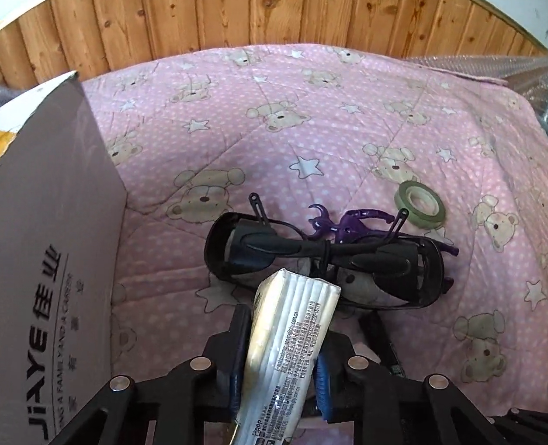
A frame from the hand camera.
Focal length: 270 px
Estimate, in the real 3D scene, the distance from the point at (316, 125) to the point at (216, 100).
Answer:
4.9 inches
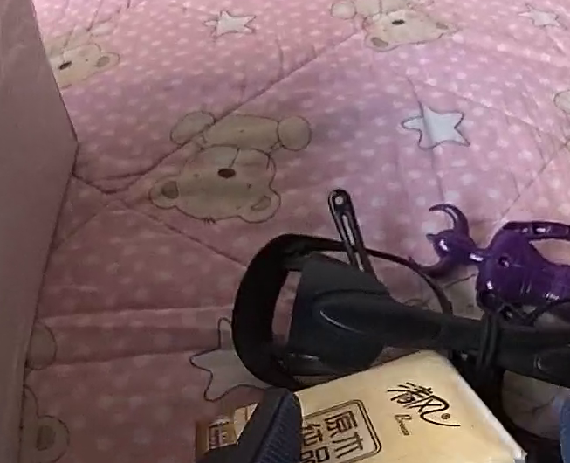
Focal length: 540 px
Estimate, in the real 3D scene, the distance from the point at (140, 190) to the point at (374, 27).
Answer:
5.8 inches
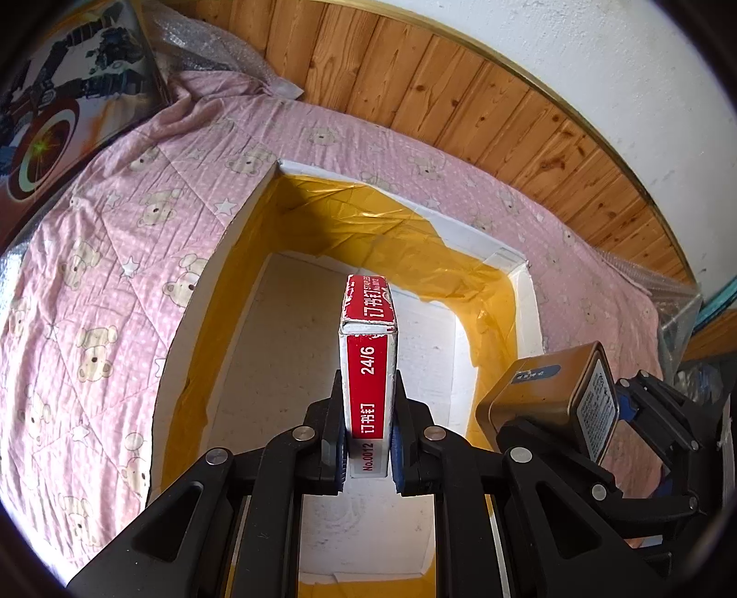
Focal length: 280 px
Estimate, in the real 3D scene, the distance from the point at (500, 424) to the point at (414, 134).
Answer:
20.6 inches
